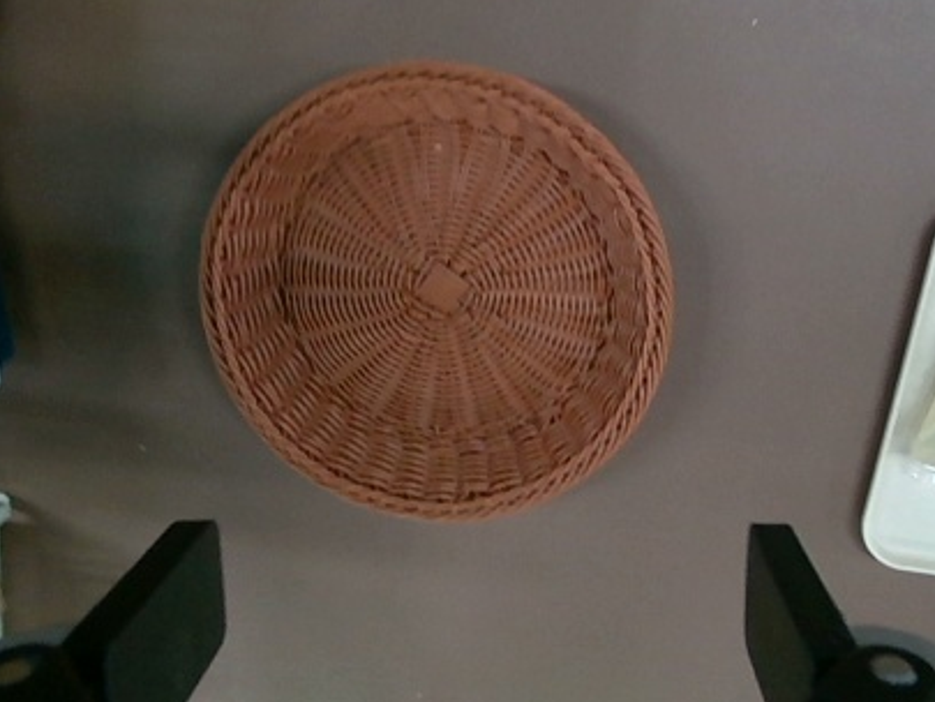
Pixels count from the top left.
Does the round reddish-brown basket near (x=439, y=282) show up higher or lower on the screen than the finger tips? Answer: higher
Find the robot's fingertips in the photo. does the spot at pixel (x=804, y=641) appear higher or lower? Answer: lower
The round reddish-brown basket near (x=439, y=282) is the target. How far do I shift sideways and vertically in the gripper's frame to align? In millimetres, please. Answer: left: 63, down: 40
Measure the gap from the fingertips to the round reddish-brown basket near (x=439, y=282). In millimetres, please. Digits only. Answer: 433
